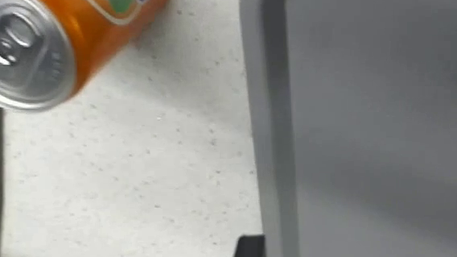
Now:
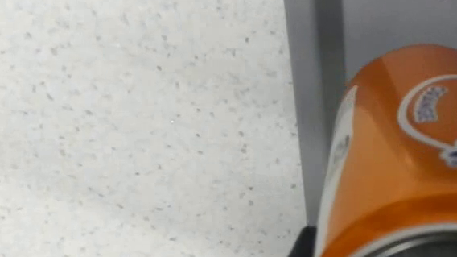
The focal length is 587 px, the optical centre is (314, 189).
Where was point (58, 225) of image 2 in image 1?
[65, 190]
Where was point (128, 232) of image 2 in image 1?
[121, 199]
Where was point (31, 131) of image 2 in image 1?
[48, 117]
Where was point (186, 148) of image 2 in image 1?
[169, 139]
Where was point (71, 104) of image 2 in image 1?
[80, 99]
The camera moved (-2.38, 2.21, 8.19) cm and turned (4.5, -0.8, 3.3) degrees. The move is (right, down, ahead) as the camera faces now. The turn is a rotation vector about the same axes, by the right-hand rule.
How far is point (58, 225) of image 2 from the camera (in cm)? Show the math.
In image 1: (65, 190)
Lens distortion: small
Without the rotation = (65, 190) rotated by (-4.5, 0.8, -3.3) degrees = (75, 250)
Disparity in y = 250 - 225 = 25 px
Pixels from centre = 250 - 189 = 61 px
Depth = (focal length · move down - pixels from centre · move ahead) / disparity = (587 · 2.21 - 61 · 8.19) / 25 = (1297.27 - 499.59) / 25 = 797.68 / 25 = 31.9 cm
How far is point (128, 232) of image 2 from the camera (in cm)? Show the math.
In image 1: (121, 199)
Lens distortion: small
Without the rotation = (121, 199) rotated by (-4.5, 0.8, -3.3) degrees = (131, 256)
Disparity in y = 256 - 232 = 24 px
Pixels from centre = 256 - 189 = 67 px
Depth = (focal length · move down - pixels from centre · move ahead) / disparity = (587 · 2.21 - 67 · 8.19) / 24 = (1297.27 - 548.73) / 24 = 748.54 / 24 = 31.2 cm
